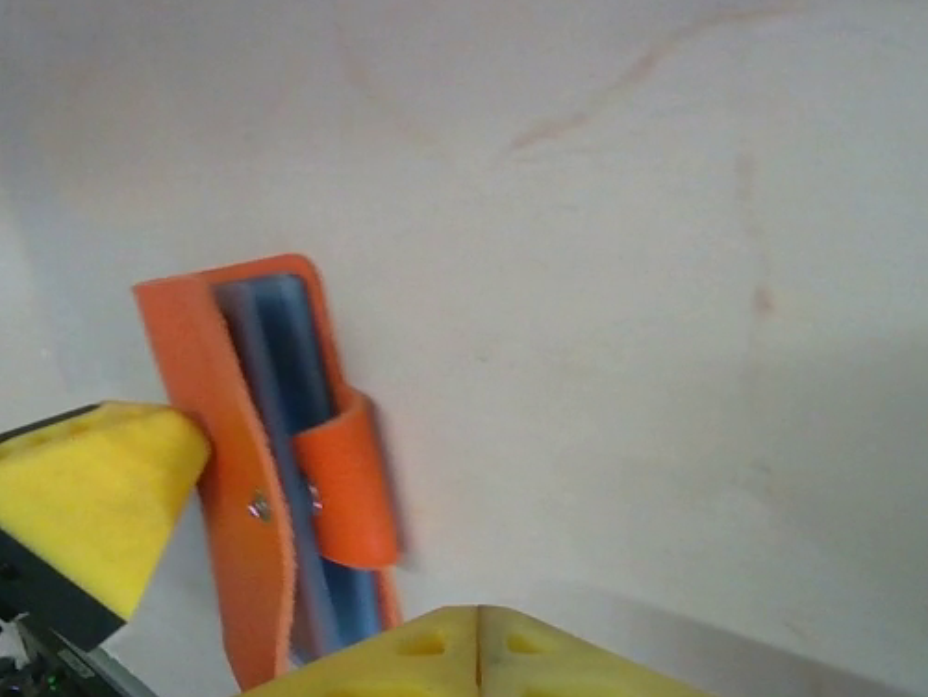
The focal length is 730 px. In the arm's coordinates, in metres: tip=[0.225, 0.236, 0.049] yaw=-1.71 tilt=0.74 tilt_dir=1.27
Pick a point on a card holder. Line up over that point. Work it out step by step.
Card holder: at (295, 497)
Going straight down, the gripper lands at: (626, 531)
Error right in the image ≈ -0.070 m
Error up in the image ≈ -0.014 m (as if seen from straight overhead; perspective puts the point's pixel above the landing spot)
Image right, in the arm's axes = (cos(yaw), sin(yaw)) = (cos(-1.71), sin(-1.71)) = (-0.139, -0.990)
Image up, in the arm's axes = (-sin(yaw), cos(yaw)) = (0.990, -0.139)
Move = error right × image right + error up × image up = -0.070 × (-0.139, -0.990) + (-0.014) × (0.990, -0.139) = (-0.004, 0.071) m
Goal = tip + move = (0.225, 0.236) + (-0.004, 0.071) = (0.221, 0.307) m
Distance to move = √((-0.004)² + 0.071²) = 0.071 m
Lined up before the move (within 0.02 m)? 0.071 ≥ 0.02, so no
